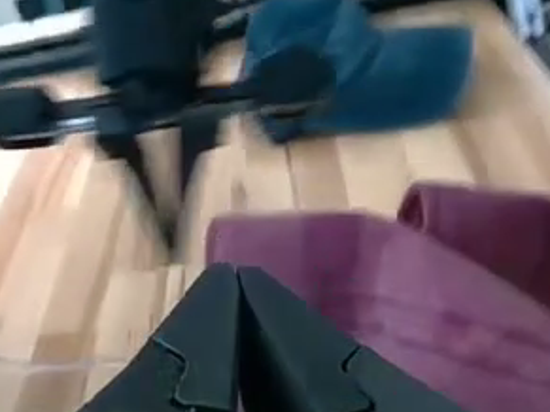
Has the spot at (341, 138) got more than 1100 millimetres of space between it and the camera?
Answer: Nope
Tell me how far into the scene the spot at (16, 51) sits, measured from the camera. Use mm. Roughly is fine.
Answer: 757
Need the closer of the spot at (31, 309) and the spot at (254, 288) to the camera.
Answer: spot at (254, 288)
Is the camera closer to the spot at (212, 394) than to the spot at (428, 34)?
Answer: Yep
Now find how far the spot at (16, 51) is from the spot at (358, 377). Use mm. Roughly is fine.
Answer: 801
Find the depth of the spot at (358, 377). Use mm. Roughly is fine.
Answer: 69
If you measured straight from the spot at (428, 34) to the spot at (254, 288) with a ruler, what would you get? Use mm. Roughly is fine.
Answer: 500
